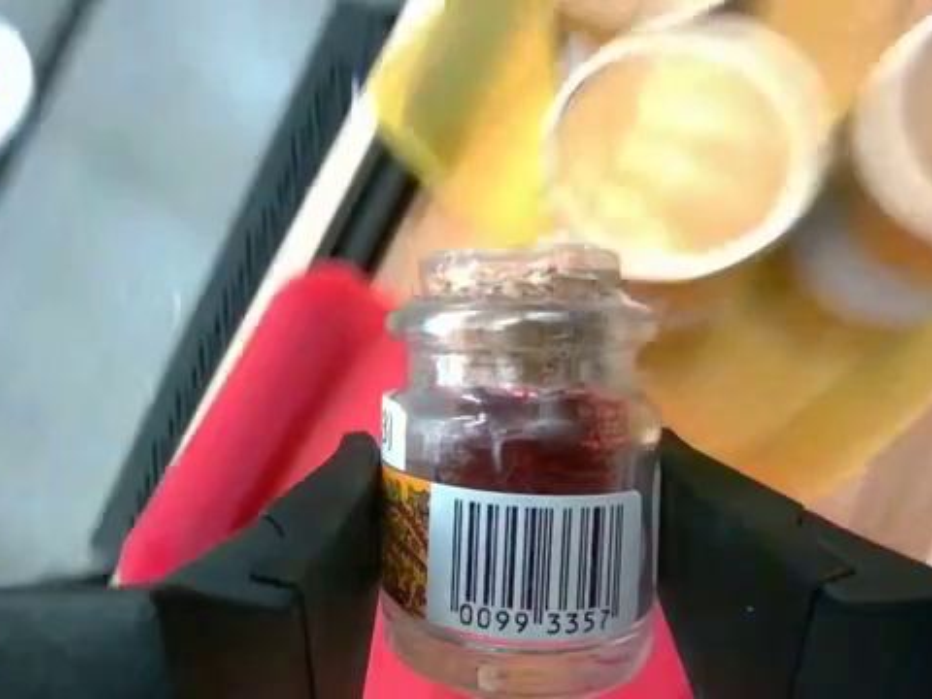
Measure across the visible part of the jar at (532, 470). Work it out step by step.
Real size ≈ 3.6 cm
Endpoints: (383, 470), (653, 470)
Apparent size = 653 − 383 = 270 px
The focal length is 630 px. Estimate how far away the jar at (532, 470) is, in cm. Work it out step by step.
Depth = focal length × real size ÷ apparent size = 630 × 3.6 ÷ 270 = 8.4 cm
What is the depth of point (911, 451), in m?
0.215
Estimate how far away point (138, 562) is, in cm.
19.8
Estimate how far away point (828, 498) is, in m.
0.218
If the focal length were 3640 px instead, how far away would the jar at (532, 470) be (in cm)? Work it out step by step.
Depth = focal length × real size ÷ apparent size = 3640 × 3.6 ÷ 270 = 48.5 cm
